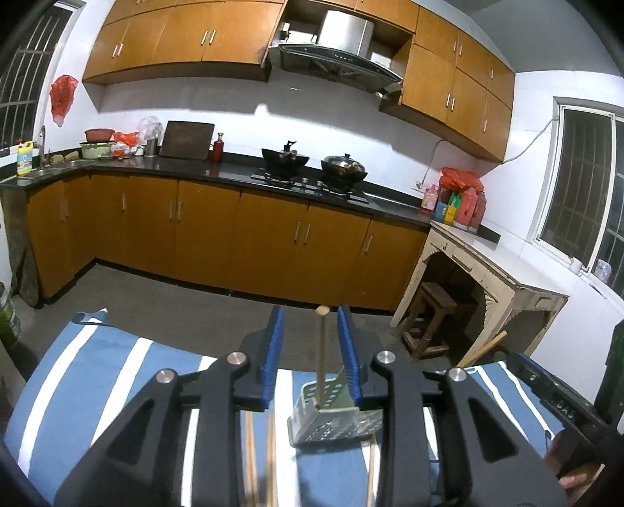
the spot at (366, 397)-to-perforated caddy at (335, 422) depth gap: 15.9 cm.
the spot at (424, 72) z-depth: 116.3 cm.
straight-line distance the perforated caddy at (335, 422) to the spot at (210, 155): 186.3 cm.
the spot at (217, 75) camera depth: 133.5 cm.
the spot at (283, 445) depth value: 26.2 cm.
